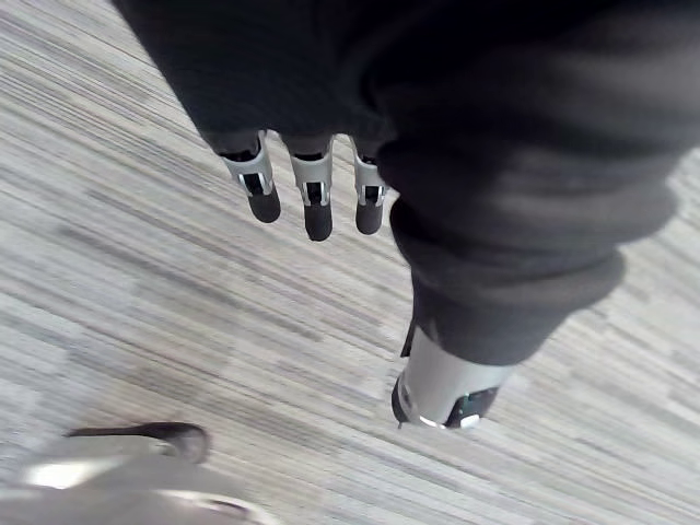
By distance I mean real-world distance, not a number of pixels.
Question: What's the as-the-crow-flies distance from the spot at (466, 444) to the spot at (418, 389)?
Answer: 26.0 in

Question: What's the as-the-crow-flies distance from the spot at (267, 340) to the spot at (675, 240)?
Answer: 47.2 in

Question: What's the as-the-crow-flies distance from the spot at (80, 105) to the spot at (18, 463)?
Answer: 20.5 in

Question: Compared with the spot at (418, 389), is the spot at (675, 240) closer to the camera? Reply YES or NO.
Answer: NO

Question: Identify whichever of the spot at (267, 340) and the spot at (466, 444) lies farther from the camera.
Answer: the spot at (466, 444)

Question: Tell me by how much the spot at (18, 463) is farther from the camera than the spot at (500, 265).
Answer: 14.4 in

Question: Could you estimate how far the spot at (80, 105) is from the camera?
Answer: 20.1 in

